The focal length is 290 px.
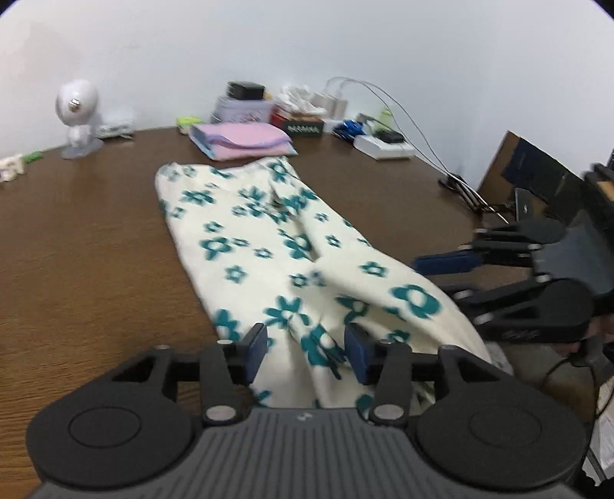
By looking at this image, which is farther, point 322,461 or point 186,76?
point 186,76

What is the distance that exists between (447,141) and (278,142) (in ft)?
2.632

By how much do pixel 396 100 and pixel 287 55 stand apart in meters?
0.380

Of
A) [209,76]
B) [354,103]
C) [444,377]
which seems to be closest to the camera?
[444,377]

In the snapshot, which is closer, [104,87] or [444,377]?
[444,377]

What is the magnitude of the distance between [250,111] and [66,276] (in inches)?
19.18

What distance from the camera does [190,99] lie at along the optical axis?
0.513 meters

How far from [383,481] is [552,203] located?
41.22 inches

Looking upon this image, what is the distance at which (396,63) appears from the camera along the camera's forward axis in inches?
26.64

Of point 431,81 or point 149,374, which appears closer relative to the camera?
point 149,374

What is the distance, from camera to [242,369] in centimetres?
9.7

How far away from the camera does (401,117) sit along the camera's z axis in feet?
2.632

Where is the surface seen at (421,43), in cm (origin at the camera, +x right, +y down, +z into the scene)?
(35.2, -68.5, 65.8)

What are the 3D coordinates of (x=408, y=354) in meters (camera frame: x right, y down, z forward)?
(0.035, 0.032, 0.094)

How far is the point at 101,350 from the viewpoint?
176 millimetres

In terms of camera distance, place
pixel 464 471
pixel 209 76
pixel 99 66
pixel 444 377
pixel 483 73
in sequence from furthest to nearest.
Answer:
pixel 483 73 → pixel 209 76 → pixel 99 66 → pixel 444 377 → pixel 464 471

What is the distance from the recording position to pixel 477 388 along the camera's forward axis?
6.2cm

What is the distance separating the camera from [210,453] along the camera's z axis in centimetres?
4.4

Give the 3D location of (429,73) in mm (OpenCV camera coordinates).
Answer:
(397, -622, 742)

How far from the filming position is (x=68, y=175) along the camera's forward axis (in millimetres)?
349

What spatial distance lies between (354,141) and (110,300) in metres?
0.621

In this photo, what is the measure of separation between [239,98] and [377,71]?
421 mm

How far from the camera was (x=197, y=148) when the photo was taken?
47.1 cm
